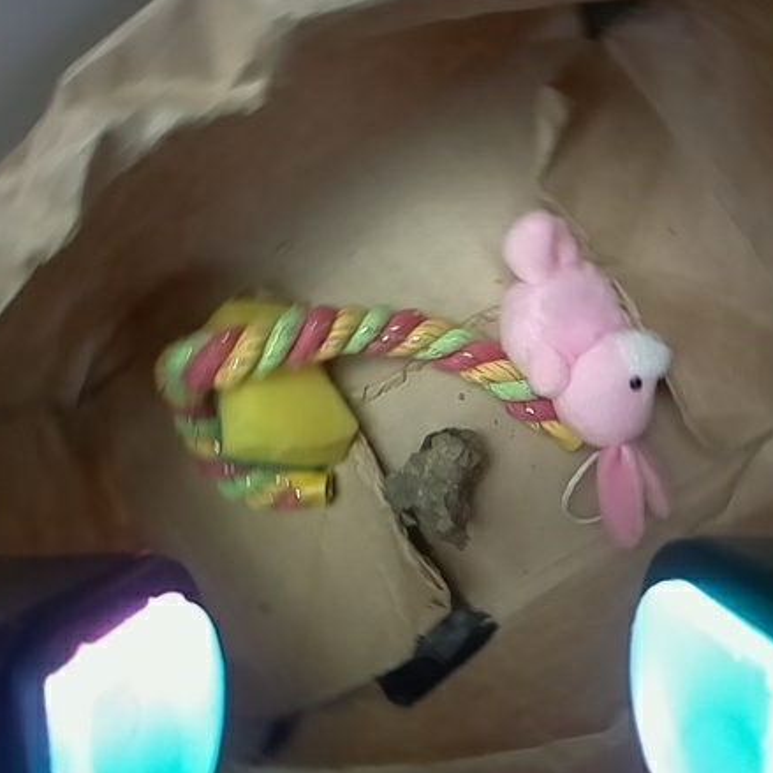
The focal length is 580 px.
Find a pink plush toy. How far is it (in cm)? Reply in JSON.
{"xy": [569, 335], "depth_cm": 18.6}
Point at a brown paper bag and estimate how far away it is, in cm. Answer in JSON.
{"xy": [300, 129], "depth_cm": 19.9}
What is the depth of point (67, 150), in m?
0.115
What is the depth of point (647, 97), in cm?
20.3
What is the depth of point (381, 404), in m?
0.228
